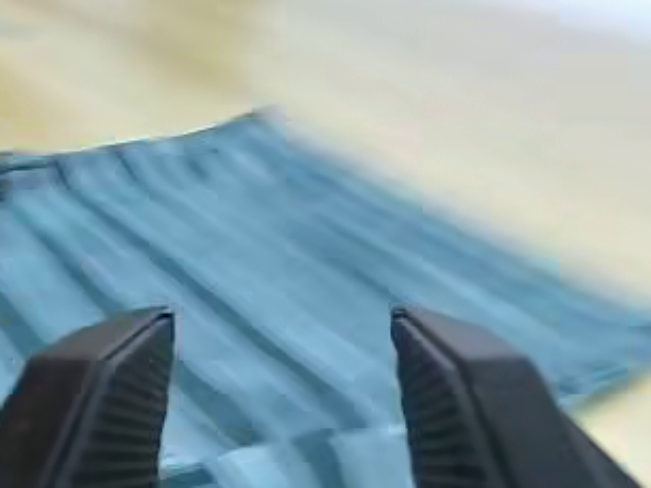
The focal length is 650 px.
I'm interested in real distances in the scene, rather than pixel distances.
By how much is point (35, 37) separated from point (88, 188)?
1.001 ft

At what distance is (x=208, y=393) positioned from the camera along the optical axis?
0.704 ft

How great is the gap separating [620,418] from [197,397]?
0.15 meters

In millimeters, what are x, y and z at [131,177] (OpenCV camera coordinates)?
(-104, -35, 342)

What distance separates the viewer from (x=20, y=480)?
2.33 inches

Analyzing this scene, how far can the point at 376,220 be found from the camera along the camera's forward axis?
33.8cm

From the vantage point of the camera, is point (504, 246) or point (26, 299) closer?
point (26, 299)

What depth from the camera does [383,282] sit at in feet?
0.95

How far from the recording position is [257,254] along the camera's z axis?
0.29 metres

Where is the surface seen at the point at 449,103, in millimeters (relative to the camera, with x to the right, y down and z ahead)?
(97, -111, 521)

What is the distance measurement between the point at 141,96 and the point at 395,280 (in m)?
0.27

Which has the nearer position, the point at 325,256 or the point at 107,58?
the point at 325,256

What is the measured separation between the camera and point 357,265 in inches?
11.69

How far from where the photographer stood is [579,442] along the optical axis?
0.07m

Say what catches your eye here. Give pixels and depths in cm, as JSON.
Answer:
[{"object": "shirt", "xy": [30, 312], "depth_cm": 23.5}]

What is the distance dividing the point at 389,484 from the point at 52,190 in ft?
0.72

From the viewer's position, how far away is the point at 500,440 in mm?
66

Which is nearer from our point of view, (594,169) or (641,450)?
(641,450)
